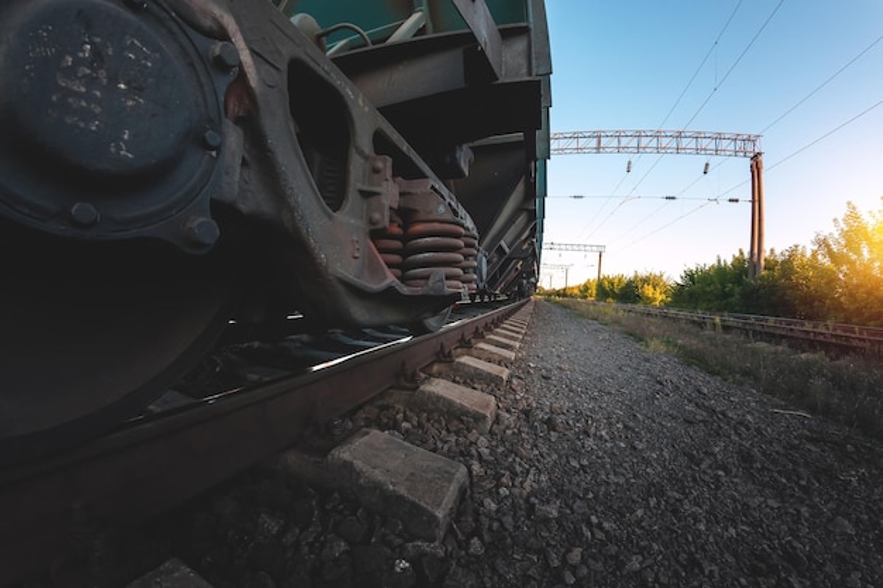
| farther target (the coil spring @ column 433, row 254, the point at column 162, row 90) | the coil spring @ column 433, row 254 |
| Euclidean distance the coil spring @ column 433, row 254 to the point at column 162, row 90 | 34.9 inches |
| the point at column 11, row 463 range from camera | 40.6 inches |
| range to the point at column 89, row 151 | 36.4 inches |
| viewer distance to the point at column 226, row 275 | 49.7 inches |
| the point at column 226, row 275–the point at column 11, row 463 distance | 24.0 inches |
